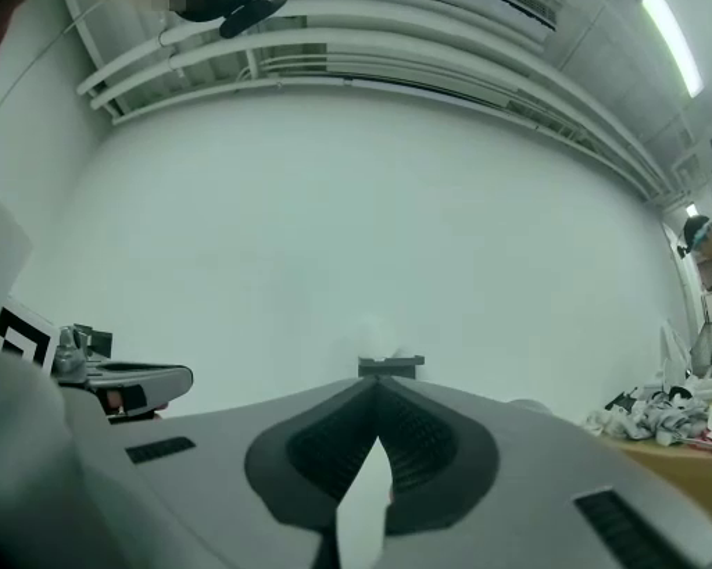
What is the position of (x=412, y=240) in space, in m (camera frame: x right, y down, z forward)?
(0.210, -0.162, 0.743)

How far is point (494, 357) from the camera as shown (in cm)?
64.1

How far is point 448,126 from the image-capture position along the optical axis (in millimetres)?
985

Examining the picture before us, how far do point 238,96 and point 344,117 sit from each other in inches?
31.11

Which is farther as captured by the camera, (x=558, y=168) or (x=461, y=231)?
(x=558, y=168)

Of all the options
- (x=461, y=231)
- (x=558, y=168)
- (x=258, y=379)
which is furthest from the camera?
(x=558, y=168)

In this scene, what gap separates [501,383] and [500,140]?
1.425 meters

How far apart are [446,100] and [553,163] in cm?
93.7

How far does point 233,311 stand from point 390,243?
58.5 cm

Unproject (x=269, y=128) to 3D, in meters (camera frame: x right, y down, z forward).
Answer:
(-0.466, -0.802, 0.897)

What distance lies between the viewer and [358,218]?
757 millimetres

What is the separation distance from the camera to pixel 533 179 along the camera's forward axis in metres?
0.924

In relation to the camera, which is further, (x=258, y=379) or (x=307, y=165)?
(x=307, y=165)

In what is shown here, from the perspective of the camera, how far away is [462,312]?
0.678 meters

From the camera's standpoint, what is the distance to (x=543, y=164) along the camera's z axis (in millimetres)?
990

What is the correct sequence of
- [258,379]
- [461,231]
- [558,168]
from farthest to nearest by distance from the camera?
[558,168] > [461,231] > [258,379]

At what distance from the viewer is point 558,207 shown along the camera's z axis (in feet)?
2.888

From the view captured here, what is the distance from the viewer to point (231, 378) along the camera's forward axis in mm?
594

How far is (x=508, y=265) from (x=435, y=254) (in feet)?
1.143

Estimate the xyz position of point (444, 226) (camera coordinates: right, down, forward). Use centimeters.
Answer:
(35.5, -23.0, 77.2)

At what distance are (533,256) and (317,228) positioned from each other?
0.965 m

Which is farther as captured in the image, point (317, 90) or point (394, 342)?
point (317, 90)

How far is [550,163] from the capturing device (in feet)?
3.308
